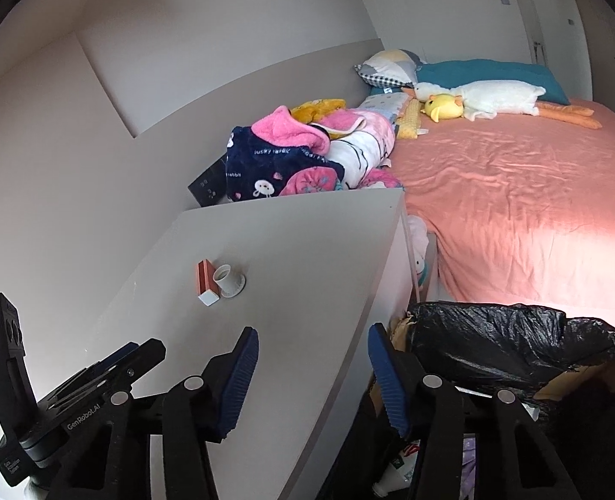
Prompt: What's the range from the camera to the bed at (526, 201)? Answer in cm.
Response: around 54.7 centimetres

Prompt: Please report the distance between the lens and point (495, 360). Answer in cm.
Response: around 25.6 centimetres

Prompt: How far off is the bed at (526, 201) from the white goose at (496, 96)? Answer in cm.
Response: around 79.8 centimetres

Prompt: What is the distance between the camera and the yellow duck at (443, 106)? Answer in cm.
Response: around 101.8 centimetres

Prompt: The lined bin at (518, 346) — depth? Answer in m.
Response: around 0.220 metres

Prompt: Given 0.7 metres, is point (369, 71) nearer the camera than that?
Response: nope

